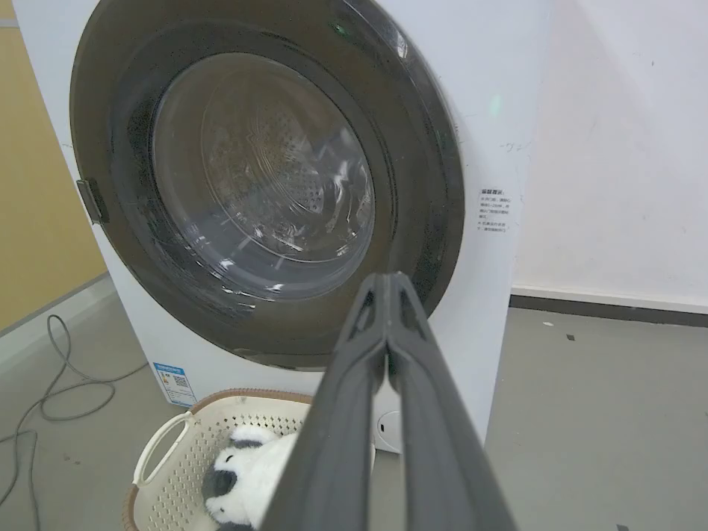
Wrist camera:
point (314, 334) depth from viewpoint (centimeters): 49.8
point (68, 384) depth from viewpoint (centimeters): 89.0
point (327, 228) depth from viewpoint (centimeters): 50.1
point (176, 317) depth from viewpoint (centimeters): 55.9
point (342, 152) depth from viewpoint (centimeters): 43.2
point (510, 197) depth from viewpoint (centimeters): 36.1
